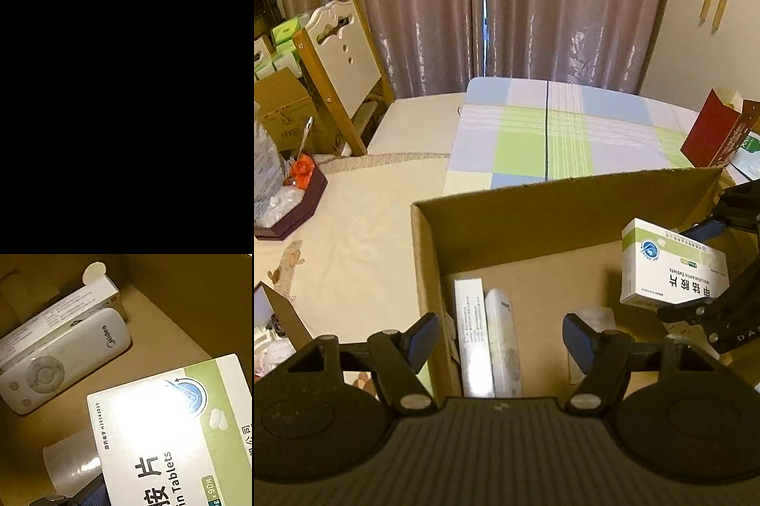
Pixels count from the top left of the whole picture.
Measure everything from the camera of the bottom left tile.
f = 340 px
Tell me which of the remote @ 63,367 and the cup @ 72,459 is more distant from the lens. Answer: The remote.
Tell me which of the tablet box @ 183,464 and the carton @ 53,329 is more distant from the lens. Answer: The carton.
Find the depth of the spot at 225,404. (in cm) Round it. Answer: 12 centimeters.
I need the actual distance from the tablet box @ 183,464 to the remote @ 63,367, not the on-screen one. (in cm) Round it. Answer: 17 centimeters.
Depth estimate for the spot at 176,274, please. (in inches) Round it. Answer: 9 inches.
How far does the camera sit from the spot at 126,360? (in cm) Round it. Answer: 28 centimeters.
